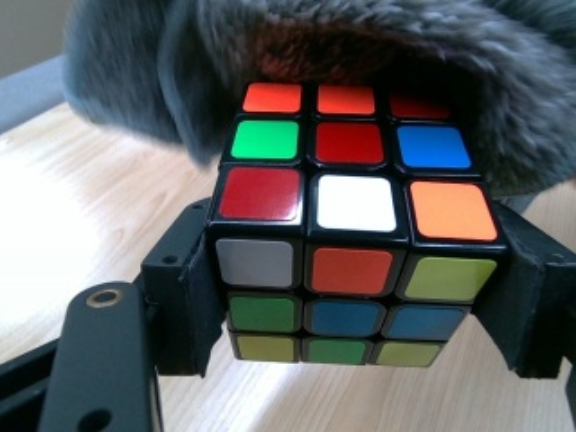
What's the range from the camera to the spot at pixel <328, 375>, in inches? Just the number.
8.6

Which object lies further away from the lens, the grey fuzzy cloth at <423, 72> or the cube at <355, 231>?
grey fuzzy cloth

What's the range from the camera to the spot at pixel <110, 330>, in inches? Just the number.
2.5

From the camera, how far is the spot at pixel <254, 375>, in inches? Just the number.
8.7

